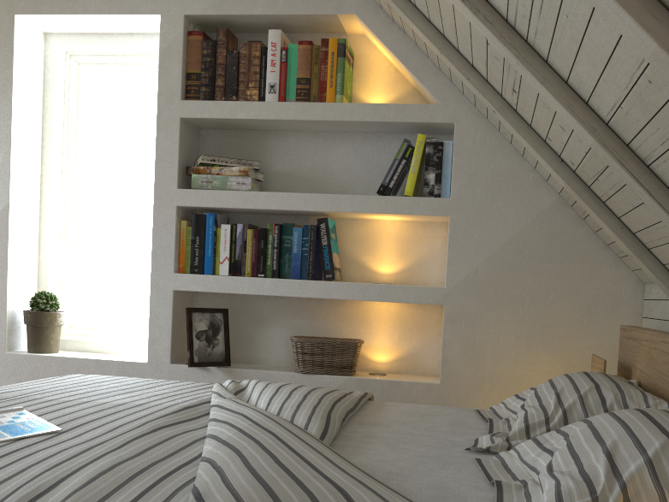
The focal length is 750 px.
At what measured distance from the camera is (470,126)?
8.96 feet

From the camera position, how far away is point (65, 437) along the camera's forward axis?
140 centimetres

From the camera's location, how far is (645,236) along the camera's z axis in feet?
6.69

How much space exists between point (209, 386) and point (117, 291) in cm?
124

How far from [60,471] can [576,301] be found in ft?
6.38

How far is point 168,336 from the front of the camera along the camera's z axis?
9.55 ft

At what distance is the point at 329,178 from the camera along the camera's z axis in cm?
303

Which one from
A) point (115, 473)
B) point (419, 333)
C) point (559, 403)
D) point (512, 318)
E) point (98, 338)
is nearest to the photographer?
point (115, 473)

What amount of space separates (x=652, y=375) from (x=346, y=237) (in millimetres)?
1410

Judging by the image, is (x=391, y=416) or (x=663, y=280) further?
(x=663, y=280)

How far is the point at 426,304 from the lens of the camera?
2.92 m

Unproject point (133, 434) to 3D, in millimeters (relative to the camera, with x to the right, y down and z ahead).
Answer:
(-382, 350, 1423)

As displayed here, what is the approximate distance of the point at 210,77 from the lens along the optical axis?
9.72 ft

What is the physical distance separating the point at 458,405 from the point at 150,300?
1.24 m

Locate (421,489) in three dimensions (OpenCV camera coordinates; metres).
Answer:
(0.15, 0.40, 1.22)

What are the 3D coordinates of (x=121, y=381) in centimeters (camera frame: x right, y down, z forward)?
(-65, 40, 230)

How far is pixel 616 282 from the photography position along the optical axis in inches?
102

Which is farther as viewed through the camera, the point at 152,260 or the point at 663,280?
the point at 152,260

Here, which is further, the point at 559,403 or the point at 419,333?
the point at 419,333

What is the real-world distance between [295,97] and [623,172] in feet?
5.19

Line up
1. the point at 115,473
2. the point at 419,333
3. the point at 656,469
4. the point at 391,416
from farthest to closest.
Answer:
the point at 419,333 → the point at 391,416 → the point at 115,473 → the point at 656,469

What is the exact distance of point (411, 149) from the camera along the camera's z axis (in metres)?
2.80

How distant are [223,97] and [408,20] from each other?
91cm
